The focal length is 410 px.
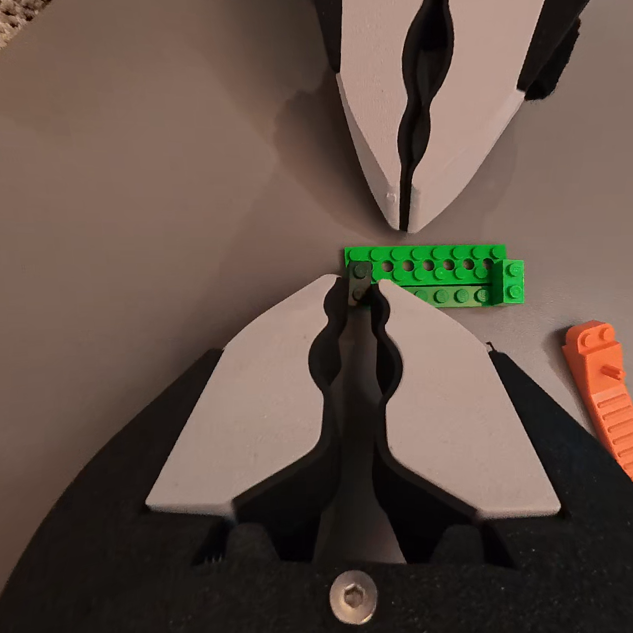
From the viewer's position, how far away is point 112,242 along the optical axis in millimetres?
157

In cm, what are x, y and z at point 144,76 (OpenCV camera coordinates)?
(-6.7, -9.7, 17.2)

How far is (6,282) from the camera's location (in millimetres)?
153

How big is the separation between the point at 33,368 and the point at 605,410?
199mm

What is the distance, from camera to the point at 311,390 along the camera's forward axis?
0.277 feet

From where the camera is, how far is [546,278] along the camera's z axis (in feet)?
0.51

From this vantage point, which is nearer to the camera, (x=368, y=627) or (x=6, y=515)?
(x=368, y=627)

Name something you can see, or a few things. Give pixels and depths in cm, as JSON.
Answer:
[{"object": "dark green plate", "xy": [359, 282], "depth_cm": 14.9}, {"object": "bench", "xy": [134, 195], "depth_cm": 16.1}, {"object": "bright green lego assembly", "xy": [433, 275], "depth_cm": 15.1}]

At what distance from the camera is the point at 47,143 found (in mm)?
165

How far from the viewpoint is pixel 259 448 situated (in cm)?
7.4

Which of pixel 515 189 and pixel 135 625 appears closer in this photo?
pixel 135 625

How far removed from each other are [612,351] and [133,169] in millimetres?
190

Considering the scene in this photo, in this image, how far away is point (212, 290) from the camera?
15.3 cm

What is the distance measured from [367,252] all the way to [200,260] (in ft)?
0.20

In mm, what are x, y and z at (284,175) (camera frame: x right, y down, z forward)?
(-11, -56, 164)

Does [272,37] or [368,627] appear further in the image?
[272,37]

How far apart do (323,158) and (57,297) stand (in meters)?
0.11

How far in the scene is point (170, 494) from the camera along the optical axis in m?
0.07
